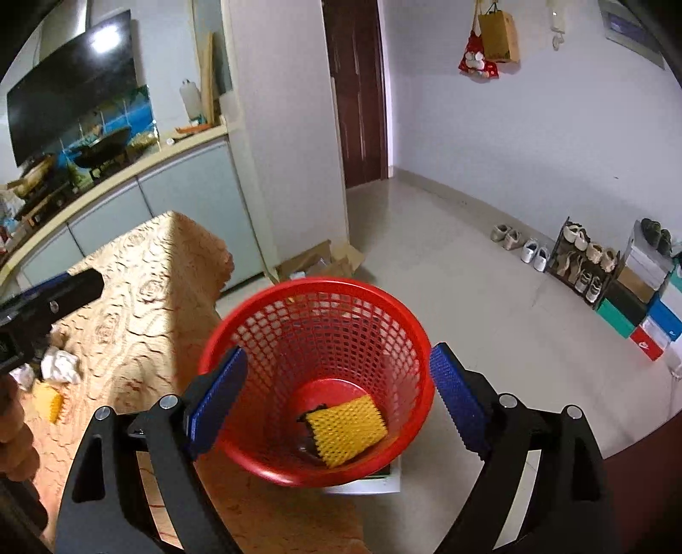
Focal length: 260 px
pixel (463, 185) distance from viewpoint: 163 centimetres
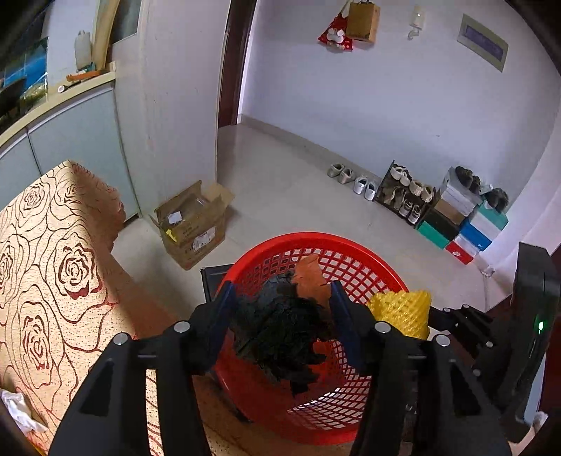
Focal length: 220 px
pixel (437, 231) distance from viewpoint: 124 centimetres
